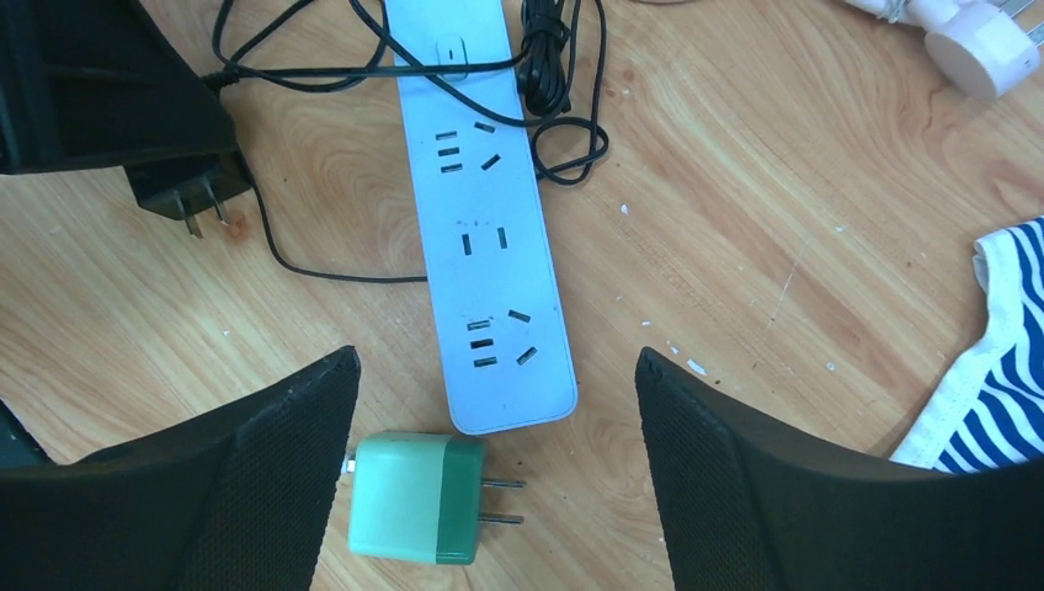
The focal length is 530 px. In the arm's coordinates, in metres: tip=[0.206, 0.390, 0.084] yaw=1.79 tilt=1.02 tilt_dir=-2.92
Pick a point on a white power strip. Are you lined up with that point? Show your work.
White power strip: at (509, 374)
Where the gripper would land if lowered vertically: (501, 364)
Offset right in the picture ≈ 0.003 m
Offset up in the picture ≈ -0.004 m
Picture right, in the arm's axes = (cos(yaw), sin(yaw)) = (cos(1.79), sin(1.79)) = (-0.217, 0.976)
Picture up, in the arm's axes = (-sin(yaw), cos(yaw)) = (-0.976, -0.217)
Move = offset right × picture right + offset up × picture up = 0.003 × (-0.217, 0.976) + (-0.004) × (-0.976, -0.217) = (0.003, 0.004) m
Target = tip + move = (0.206, 0.390) + (0.003, 0.004) = (0.209, 0.394) m
Length of the move = √(0.003² + 0.004²) = 0.005 m
Lined up (within 0.02 m)? 0.005 < 0.02, so yes
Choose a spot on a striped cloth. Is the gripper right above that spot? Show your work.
Striped cloth: at (976, 431)
Where the gripper would land if lowered vertically: (501, 364)
Offset right in the picture ≈ 0.182 m
Offset up in the picture ≈ -0.024 m
Picture right, in the arm's axes = (cos(yaw), sin(yaw)) = (cos(1.79), sin(1.79)) = (-0.217, 0.976)
Picture up, in the arm's axes = (-sin(yaw), cos(yaw)) = (-0.976, -0.217)
Move = offset right × picture right + offset up × picture up = 0.182 × (-0.217, 0.976) + (-0.024) × (-0.976, -0.217) = (-0.016, 0.183) m
Target = tip + move = (0.206, 0.390) + (-0.016, 0.183) = (0.190, 0.573) m
Length of the move = √((-0.016)² + 0.183²) = 0.184 m
Lined up (within 0.02 m)? 0.184 ≥ 0.02, so no
